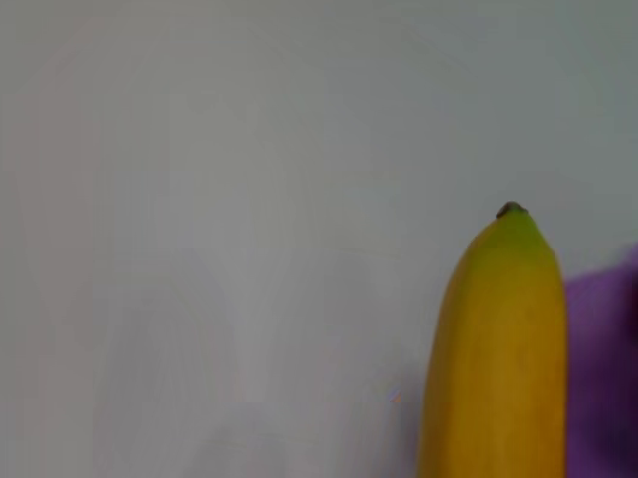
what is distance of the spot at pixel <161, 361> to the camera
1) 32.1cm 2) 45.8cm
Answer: 1) 32.1cm
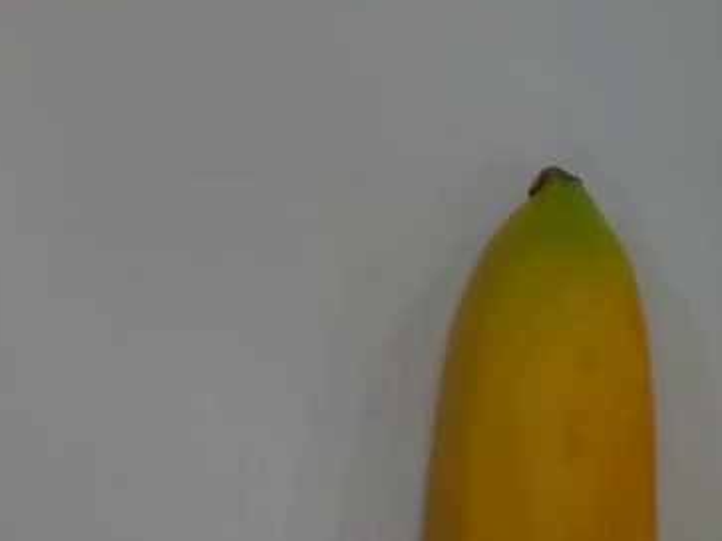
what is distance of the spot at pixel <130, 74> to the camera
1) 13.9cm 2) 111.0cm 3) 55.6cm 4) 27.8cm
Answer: 4) 27.8cm
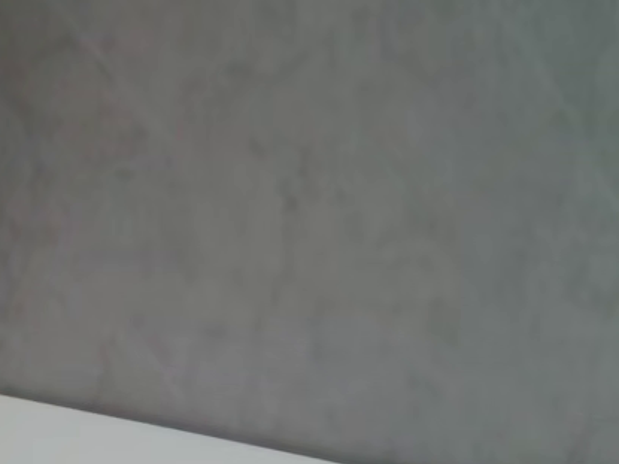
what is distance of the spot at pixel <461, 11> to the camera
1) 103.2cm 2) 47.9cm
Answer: 2) 47.9cm
